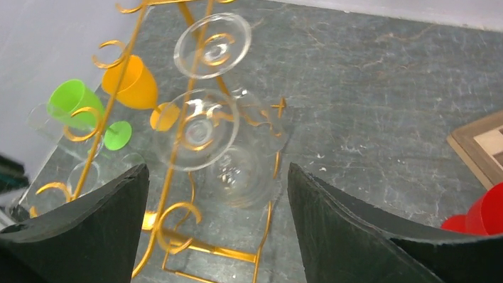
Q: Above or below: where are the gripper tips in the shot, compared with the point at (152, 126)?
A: below
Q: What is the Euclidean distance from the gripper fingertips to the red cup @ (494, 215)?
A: approximately 13.0 in
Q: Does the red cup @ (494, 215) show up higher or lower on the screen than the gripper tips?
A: lower
